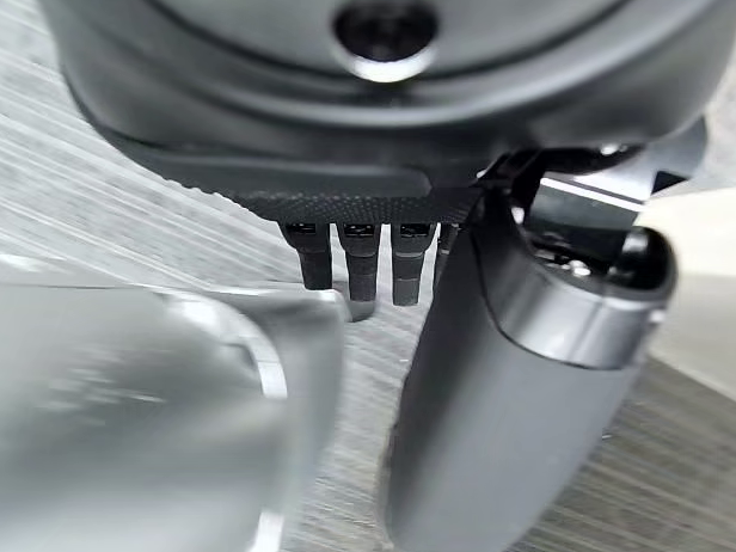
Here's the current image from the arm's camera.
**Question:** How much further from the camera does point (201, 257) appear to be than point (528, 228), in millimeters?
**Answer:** 523

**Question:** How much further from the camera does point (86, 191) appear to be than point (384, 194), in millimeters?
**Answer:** 488

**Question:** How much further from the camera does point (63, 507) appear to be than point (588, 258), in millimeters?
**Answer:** 63

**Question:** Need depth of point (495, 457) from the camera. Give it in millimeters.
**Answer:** 72

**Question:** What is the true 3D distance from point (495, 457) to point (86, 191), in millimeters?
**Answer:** 675

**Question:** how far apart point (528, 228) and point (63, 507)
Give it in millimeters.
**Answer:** 167

